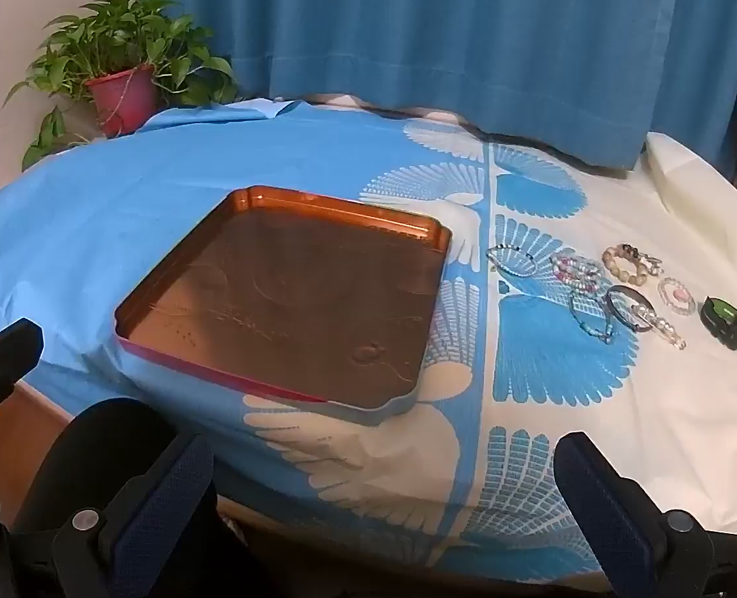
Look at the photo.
**Question:** I need the actual distance from pixel (x=113, y=375) to pixel (x=164, y=40), not the on-screen one. A rough figure will do.
**Answer:** 55 centimetres

**Question:** which is nearer, pixel (x=191, y=139) or pixel (x=113, y=375)
**Answer:** pixel (x=113, y=375)

**Question:** What's the depth to pixel (x=111, y=175)? A rough figure will do.
**Answer:** 49 centimetres

**Question:** Where along the depth axis is pixel (x=339, y=433), counting from the camera? A rough figure will do.
**Answer:** 24 centimetres

**Question:** Let me check the distance from pixel (x=339, y=433) to pixel (x=377, y=531). A rough figure will do.
**Answer:** 11 centimetres

**Question:** Estimate the camera's range to pixel (x=377, y=531). A rough figure will do.
**Answer:** 28 centimetres

**Question:** Find the depth of pixel (x=424, y=207). A rough figure will do.
**Answer:** 47 centimetres

